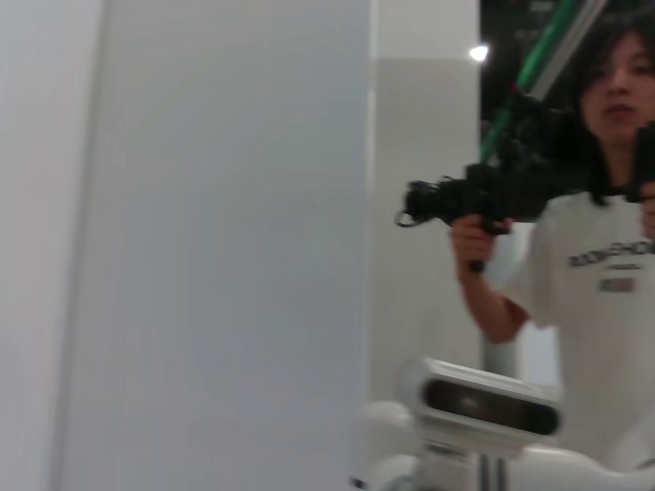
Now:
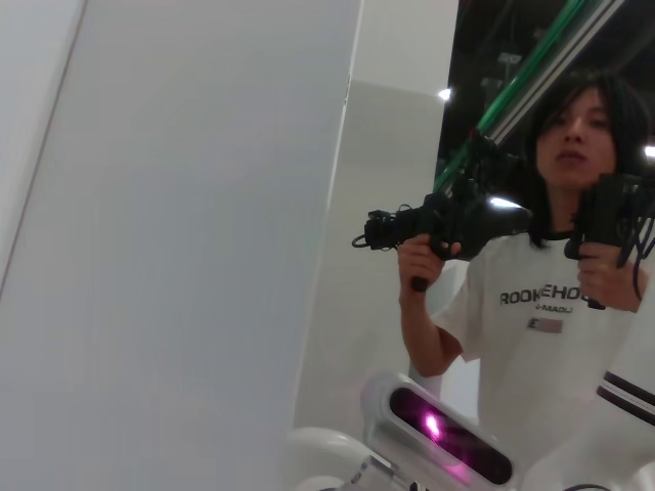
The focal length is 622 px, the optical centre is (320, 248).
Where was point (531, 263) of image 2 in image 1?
[593, 222]
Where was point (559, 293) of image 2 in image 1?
[627, 249]
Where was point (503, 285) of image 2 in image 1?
[568, 248]
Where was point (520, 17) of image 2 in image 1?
out of view
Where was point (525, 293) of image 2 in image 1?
[592, 254]
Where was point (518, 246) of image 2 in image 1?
[579, 204]
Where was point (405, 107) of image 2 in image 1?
[438, 78]
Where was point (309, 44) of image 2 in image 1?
[329, 36]
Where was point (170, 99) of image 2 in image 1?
[200, 116]
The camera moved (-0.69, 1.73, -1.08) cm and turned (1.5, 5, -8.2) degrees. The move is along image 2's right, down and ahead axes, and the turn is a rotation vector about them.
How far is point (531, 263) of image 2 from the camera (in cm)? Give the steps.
Match in image 1: (593, 222)
Lens distortion: small
Without the rotation = (593, 222) rotated by (-1.5, -5, 8.2) degrees = (530, 273)
Disparity in y = 273 - 263 = 10 px
Pixels from centre = 273 - 248 = 25 px
Depth = (focal length * move down - pixels from centre * move ahead) / disparity = (622 * 1.73 - 25 * (-1.08)) / 10 = (1076.06 - (-27)) / 10 = 1103.06 / 10 = 110.3 cm
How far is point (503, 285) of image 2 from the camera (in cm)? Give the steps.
Match in image 1: (568, 248)
Lens distortion: small
Without the rotation = (568, 248) rotated by (-1.5, -5, 8.2) degrees = (504, 295)
Disparity in y = 295 - 285 = 10 px
Pixels from centre = 295 - 248 = 47 px
Depth = (focal length * move down - pixels from centre * move ahead) / disparity = (622 * 1.73 - 47 * (-1.08)) / 10 = (1076.06 - (-50.76)) / 10 = 1126.82 / 10 = 112.7 cm
